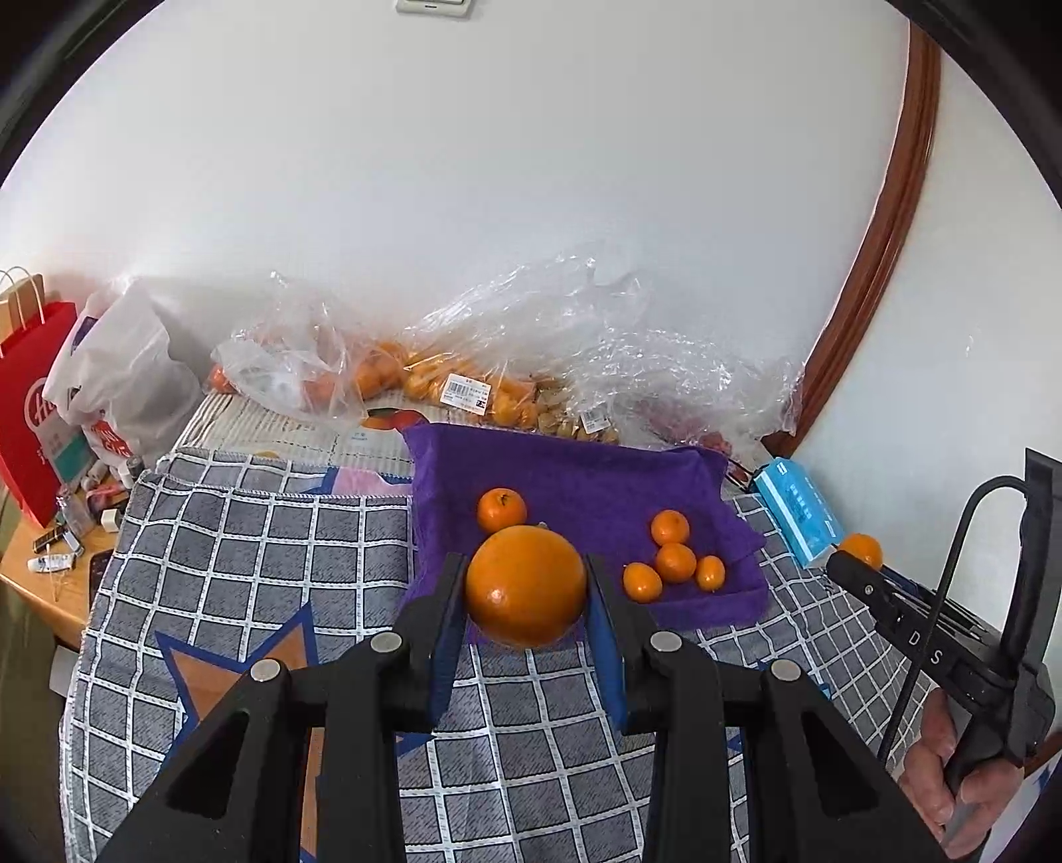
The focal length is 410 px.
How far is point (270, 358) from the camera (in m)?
0.294
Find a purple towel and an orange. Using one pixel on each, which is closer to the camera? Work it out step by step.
Purple towel: at (599, 496), depth ≈ 43.3 cm
Orange: at (525, 582), depth ≈ 9.6 cm
Depths: 9.6 < 43.3
Answer: orange
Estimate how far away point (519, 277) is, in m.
0.414
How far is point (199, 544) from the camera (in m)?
0.246
